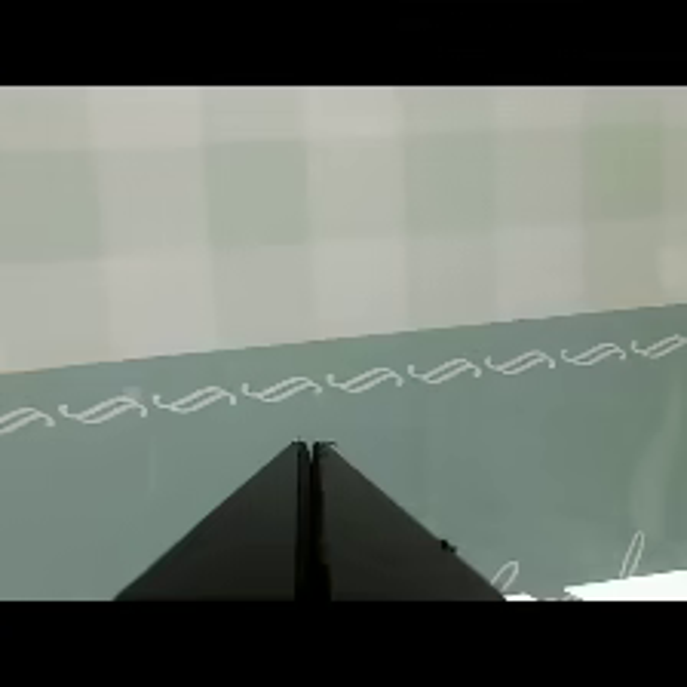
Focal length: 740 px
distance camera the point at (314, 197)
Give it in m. 0.281 metres
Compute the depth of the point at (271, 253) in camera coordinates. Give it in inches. 11.1 inches
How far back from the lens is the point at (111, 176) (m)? 0.263 metres
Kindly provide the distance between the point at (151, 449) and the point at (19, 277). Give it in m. 0.080 metres
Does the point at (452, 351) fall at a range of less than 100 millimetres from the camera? no
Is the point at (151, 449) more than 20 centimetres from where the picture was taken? yes
